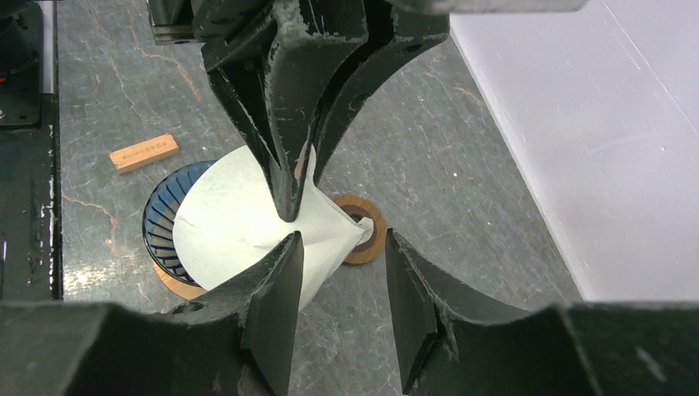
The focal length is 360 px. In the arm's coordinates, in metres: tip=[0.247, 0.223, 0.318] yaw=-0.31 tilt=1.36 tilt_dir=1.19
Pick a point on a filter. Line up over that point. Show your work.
Filter: pixel (236, 223)
Going straight down, the gripper lands at: (325, 257)
Offset right in the image ~ -0.044 m
Offset up in the image ~ 0.022 m
Image right, in the arm's axes = (cos(yaw), sin(yaw)) = (cos(-0.31), sin(-0.31)) = (0.952, -0.305)
Image up, in the arm's axes = (-sin(yaw), cos(yaw)) = (0.305, 0.952)
Move = offset right * image right + offset up * image up = -0.044 * (0.952, -0.305) + 0.022 * (0.305, 0.952) = (-0.035, 0.034) m
New position = tip + move = (0.247, 0.223) + (-0.035, 0.034) = (0.212, 0.257) m
Length of the move = sqrt((-0.035)**2 + 0.034**2) = 0.049 m
Lined up to begin with (within 0.02 m)? 0.049 >= 0.02, so no
